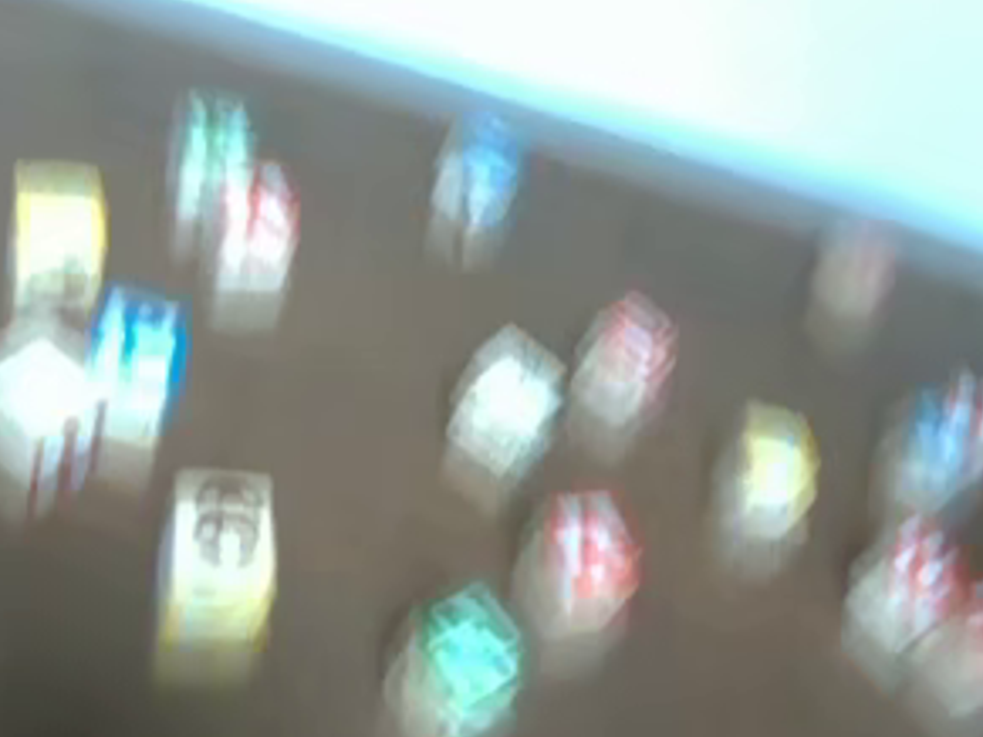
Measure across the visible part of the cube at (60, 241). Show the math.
Physical span ~ 3.2 cm
Edge pixels: (11, 241), (106, 241)
Span in the image = 106 - 11 = 95 px
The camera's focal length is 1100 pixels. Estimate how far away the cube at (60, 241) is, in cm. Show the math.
Distance = focal length * physical span / span in the image = 1100 * 3.2 / 95 = 37.1 cm
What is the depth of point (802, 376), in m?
0.57
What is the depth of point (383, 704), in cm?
34.2
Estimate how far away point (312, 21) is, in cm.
62.1
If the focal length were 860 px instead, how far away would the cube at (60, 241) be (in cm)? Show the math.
Distance = focal length * physical span / span in the image = 860 * 3.2 / 95 = 29.0 cm
